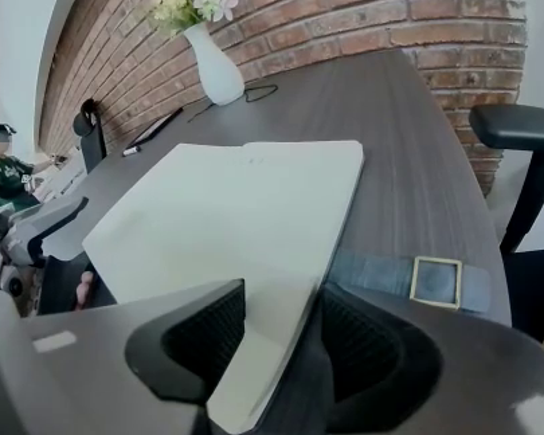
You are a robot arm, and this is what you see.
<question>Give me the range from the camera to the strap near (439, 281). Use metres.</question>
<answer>0.086 metres.</answer>
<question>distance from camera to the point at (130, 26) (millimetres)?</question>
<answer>454 millimetres, roughly.</answer>
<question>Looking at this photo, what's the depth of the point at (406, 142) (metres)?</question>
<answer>Depth: 0.155 metres.</answer>
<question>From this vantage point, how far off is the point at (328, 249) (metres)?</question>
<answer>Somewhere near 0.125 metres.</answer>
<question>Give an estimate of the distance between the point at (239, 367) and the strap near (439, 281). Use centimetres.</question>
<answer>About 11.8 centimetres.</answer>
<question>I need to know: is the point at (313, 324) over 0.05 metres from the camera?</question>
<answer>yep</answer>
